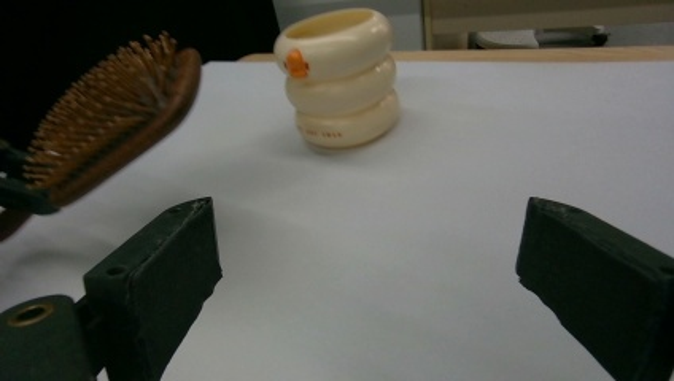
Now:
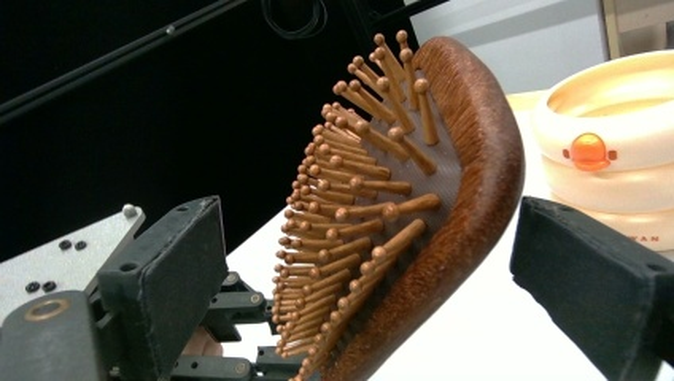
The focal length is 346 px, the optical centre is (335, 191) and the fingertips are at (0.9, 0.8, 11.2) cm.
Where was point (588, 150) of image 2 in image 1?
[294, 61]
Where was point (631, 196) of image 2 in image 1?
[322, 100]
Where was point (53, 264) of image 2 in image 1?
out of view
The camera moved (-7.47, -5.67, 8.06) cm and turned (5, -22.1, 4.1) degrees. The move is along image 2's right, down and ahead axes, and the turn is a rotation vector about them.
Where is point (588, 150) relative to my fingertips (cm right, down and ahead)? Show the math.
Match in image 1: (294, 61)
Lens distortion: small
With the camera's turn undone = (294, 61) rotated by (-5, 22.1, -4.1) degrees = (421, 90)
Disparity in x = 421 - 588 = -167 px
Pixels from centre = 421 - 335 = 86 px
Depth = (focal length · move right - pixels from centre · move ahead) / disparity = (346 · (-7.47) - 86 · 8.06) / (-167) = (-2584.62 - 693.16) / (-167) = -3277.78 / (-167) = 19.6 cm
Right of the camera ≈ 14.5 cm
Down from the camera ≈ -2.4 cm
Offset = (right, down, depth) - fingertips = (14.5, -2.4, 19.6) - (0.9, 0.8, 11.2) = (13.6, -3.2, 8.4) cm
Between the fingers? no
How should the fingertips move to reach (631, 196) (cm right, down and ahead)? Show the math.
Match in image 1: (322, 100)
Lens distortion: small
With the camera's turn undone = (322, 100) rotated by (-5, 22.1, -4.1) degrees = (454, 124)
Disparity in x = 454 - 631 = -177 px
Pixels from centre = 454 - 335 = 119 px
Depth = (focal length · move right - pixels from centre · move ahead) / disparity = (346 · (-7.47) - 119 · 8.06) / (-177) = (-2584.62 - 959.14) / (-177) = -3543.76 / (-177) = 20.0 cm
Right of the camera ≈ 17.3 cm
Down from the camera ≈ 0.3 cm
Offset = (right, down, depth) - fingertips = (17.3, 0.3, 20.0) - (0.9, 0.8, 11.2) = (16.4, -0.5, 8.8) cm
Between the fingers? no
